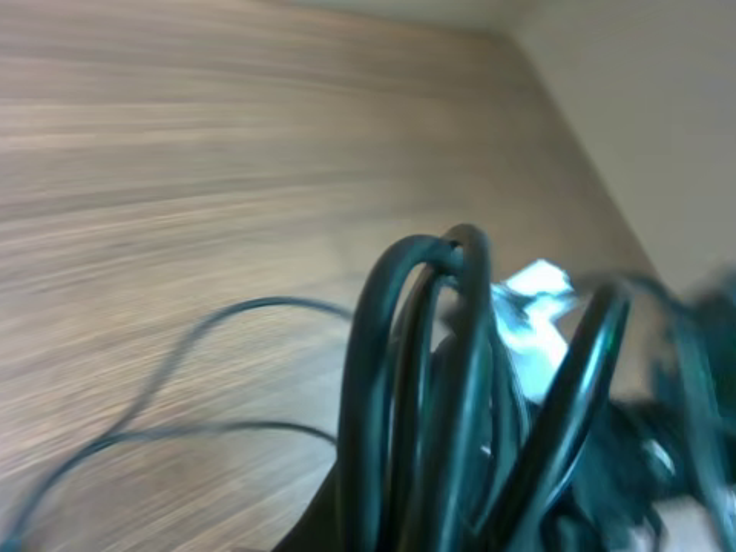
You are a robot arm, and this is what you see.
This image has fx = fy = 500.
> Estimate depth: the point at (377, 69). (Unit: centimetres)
61.8 cm
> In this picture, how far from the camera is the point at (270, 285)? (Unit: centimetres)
41.1 cm
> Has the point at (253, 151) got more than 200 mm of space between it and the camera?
yes
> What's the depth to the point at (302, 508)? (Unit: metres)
0.350 m
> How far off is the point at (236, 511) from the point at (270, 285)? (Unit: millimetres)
168 mm
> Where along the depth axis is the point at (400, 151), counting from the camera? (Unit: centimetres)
57.3 cm
